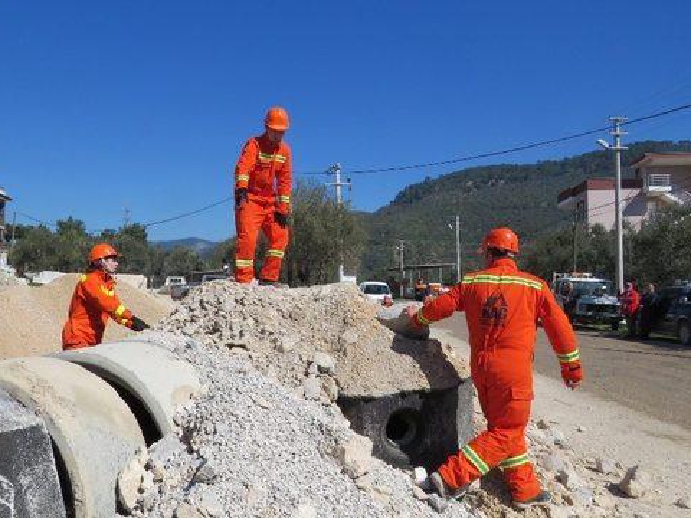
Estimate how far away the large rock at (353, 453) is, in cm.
370.5
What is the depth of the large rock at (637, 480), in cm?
531.6
